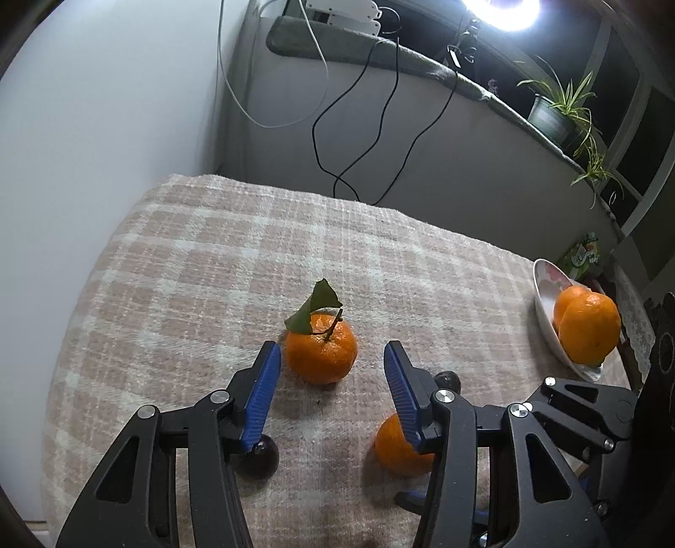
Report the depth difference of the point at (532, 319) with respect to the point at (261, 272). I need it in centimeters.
6.0
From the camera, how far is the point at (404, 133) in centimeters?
42.9
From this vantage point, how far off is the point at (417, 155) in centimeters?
47.5
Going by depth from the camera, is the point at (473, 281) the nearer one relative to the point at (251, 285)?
no
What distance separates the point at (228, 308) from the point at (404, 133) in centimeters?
45.6
